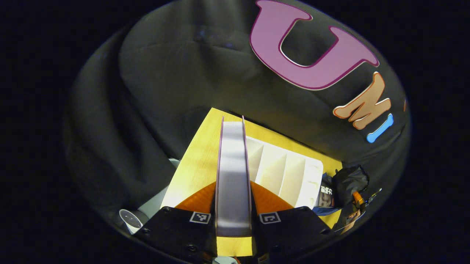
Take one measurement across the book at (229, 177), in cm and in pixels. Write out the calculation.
Physical span ≈ 3.3 cm
Edge pixels: (216, 178), (249, 177)
Span in pixels = √((249 - 216)² + (178 - 177)²) = 33 px
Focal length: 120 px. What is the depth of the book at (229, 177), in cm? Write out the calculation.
Depth = focal length × physical span / span in pixels = 120 × 3.3 / 33 = 12.0 cm
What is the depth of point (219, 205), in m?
0.087
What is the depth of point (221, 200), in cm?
9.2
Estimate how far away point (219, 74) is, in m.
0.246
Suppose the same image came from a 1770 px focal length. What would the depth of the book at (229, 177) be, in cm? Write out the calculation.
Depth = focal length × physical span / span in pixels = 1770 × 3.3 / 33 = 177.0 cm
